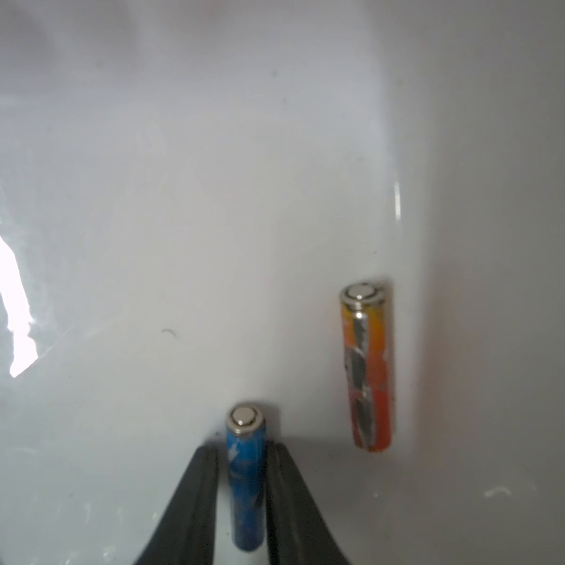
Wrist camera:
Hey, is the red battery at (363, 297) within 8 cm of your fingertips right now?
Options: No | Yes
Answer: Yes
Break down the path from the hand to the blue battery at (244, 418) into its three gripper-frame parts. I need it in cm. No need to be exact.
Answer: 0 cm left; 2 cm up; 0 cm back
